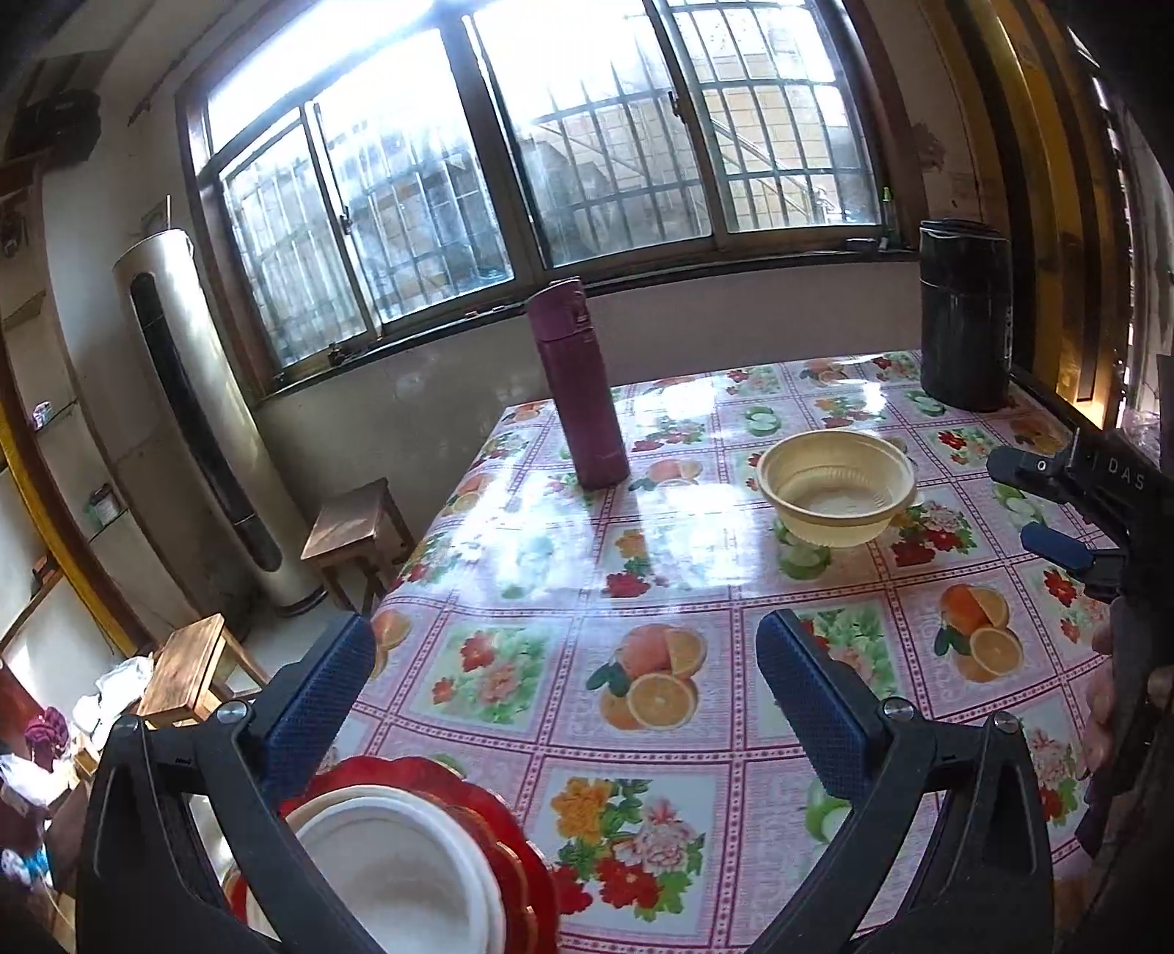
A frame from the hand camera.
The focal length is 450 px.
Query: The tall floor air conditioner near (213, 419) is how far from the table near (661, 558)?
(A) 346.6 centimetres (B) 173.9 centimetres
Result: (B) 173.9 centimetres
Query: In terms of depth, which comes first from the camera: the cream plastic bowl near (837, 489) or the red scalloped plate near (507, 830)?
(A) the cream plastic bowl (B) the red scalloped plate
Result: (B) the red scalloped plate
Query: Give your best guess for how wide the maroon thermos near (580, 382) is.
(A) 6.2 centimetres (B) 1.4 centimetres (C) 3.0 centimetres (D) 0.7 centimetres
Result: (A) 6.2 centimetres
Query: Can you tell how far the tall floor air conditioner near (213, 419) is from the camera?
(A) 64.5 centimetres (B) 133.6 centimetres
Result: (B) 133.6 centimetres
